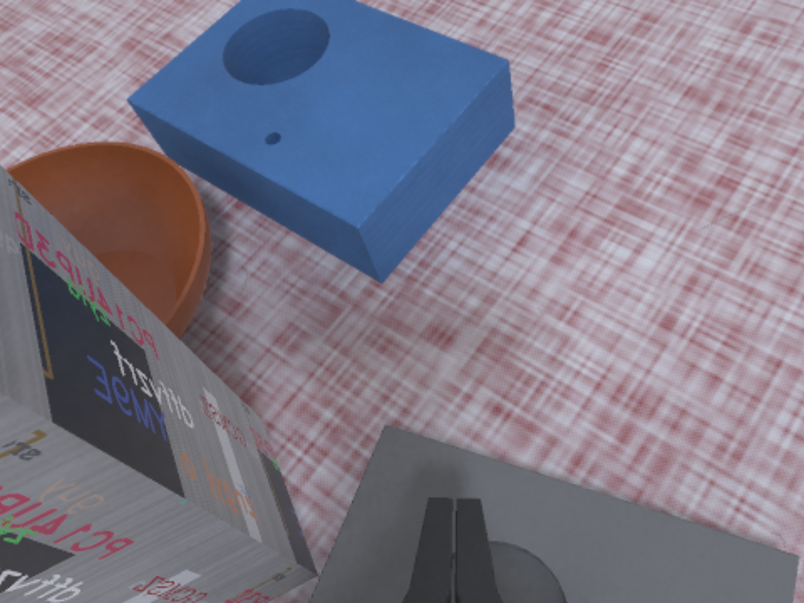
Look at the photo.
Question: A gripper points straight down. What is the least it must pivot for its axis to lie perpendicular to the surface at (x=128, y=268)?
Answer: 0°

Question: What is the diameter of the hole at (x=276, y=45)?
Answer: 0.038 m

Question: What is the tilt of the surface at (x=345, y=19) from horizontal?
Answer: 0°

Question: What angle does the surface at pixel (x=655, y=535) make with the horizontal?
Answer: 0°

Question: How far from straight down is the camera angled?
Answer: 33°

